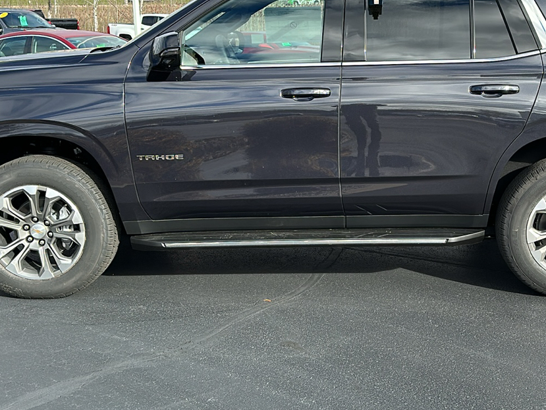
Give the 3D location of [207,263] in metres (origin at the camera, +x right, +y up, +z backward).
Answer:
(-0.45, -0.41, -5.37)

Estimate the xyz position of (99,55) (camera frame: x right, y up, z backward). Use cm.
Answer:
(-101, 88, -453)

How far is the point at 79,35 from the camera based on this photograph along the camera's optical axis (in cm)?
1610

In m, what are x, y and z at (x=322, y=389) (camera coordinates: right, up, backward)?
(0.23, -0.83, -3.44)

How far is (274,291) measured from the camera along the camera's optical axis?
4.74m

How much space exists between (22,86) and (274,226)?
5.47 feet

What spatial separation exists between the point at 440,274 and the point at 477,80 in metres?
1.40

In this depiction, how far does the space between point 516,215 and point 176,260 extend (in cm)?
241

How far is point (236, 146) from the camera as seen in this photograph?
4349 mm

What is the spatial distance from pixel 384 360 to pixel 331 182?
3.70 feet

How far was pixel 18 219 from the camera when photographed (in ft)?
15.3

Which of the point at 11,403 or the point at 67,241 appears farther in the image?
the point at 67,241

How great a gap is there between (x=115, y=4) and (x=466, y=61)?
42.4 metres

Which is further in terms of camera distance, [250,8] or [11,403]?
[250,8]

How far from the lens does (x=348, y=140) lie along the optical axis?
14.0 ft

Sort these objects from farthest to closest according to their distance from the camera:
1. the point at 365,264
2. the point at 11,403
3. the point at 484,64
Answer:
the point at 365,264, the point at 484,64, the point at 11,403

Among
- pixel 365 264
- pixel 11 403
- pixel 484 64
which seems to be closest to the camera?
pixel 11 403

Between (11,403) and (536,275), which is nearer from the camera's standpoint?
(11,403)

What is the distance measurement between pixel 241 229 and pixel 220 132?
0.60 m

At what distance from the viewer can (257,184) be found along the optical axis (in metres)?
4.40

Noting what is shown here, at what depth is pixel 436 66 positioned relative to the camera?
422cm

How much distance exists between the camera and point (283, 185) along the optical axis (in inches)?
173

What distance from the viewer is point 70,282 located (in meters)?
4.67
